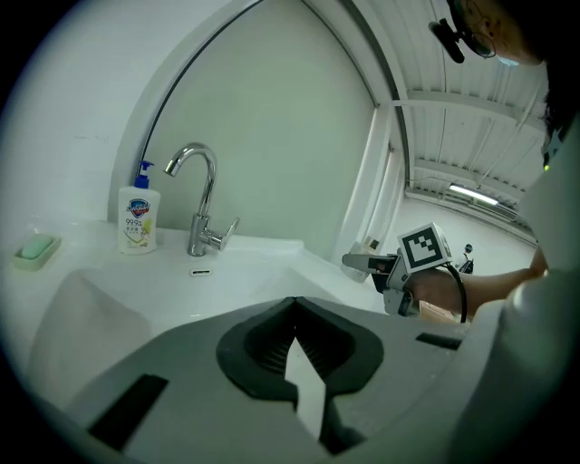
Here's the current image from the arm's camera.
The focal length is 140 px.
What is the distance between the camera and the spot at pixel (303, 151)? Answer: It's roughly 713 mm from the lens.
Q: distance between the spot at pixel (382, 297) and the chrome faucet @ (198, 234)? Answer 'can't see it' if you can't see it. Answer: Just about 612 mm.
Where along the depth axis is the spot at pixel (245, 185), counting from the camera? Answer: Close to 559 mm.
